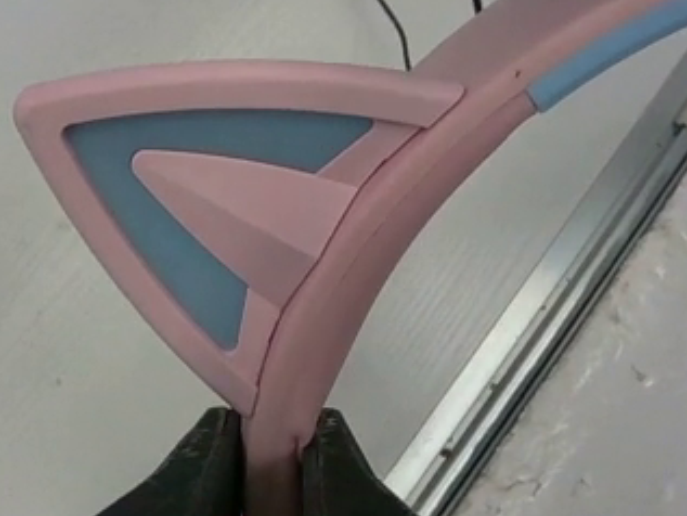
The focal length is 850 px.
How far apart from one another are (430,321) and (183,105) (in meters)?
0.36

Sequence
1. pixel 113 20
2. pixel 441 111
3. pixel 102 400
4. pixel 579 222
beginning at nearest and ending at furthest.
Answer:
pixel 441 111 → pixel 102 400 → pixel 113 20 → pixel 579 222

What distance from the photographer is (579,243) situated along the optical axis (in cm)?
47.6

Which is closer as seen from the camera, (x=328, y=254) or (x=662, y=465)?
(x=328, y=254)

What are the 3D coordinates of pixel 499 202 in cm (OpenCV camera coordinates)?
(8.4, -2.9, 46.9)

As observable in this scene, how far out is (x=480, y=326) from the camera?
0.46 metres

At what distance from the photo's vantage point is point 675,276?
478mm

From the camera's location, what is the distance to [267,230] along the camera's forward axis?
10.9cm

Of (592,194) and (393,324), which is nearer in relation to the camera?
(393,324)

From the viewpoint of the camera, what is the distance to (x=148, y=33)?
441 mm

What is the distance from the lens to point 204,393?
0.42 m

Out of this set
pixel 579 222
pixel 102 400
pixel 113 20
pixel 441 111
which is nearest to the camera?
pixel 441 111

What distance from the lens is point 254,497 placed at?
12.5 cm

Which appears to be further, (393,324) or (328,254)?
(393,324)

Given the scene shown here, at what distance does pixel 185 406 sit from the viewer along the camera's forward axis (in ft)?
1.37

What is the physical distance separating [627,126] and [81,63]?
300 mm

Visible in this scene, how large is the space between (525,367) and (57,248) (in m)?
0.25

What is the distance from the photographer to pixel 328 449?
0.12 metres

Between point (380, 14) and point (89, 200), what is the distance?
0.39 m

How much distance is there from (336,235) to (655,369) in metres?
0.40

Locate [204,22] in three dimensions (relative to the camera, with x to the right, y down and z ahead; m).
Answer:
(-0.072, -0.121, 0.448)

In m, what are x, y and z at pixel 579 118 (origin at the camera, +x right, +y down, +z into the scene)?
(0.131, -0.077, 0.487)
